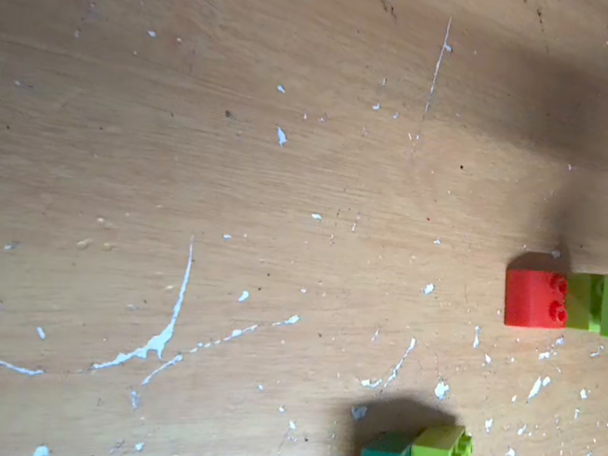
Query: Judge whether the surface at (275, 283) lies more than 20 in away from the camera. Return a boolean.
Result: False
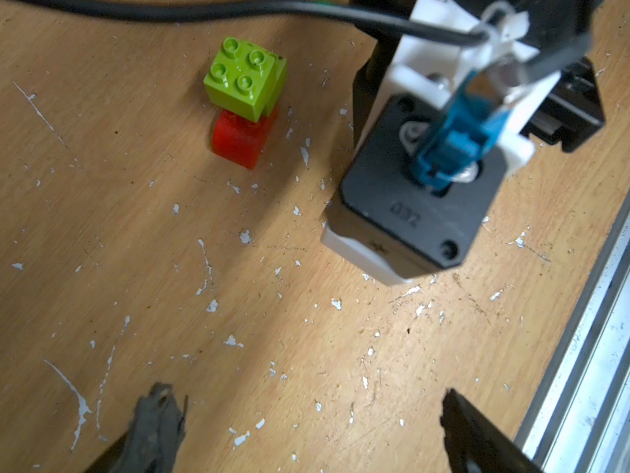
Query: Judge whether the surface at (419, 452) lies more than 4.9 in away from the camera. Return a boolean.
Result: True
